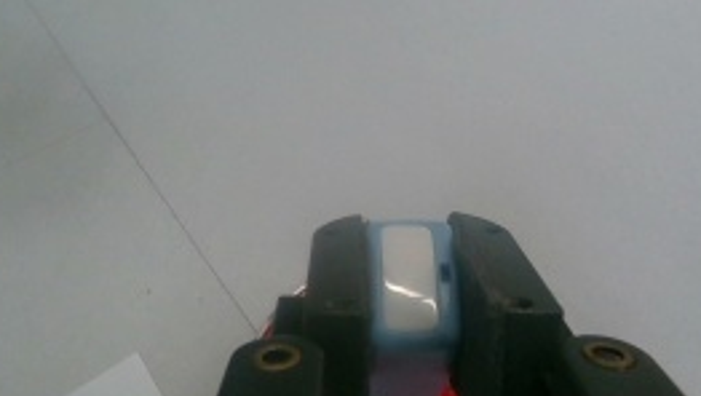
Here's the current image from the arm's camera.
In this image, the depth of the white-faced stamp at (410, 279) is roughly 9.0 centimetres.
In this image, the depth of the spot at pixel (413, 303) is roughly 8.7 centimetres.
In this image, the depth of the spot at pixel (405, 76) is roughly 23.5 centimetres.
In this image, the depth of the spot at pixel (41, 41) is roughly 26.0 centimetres.
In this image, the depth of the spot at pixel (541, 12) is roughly 25.8 centimetres.
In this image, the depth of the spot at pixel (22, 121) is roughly 22.9 centimetres.
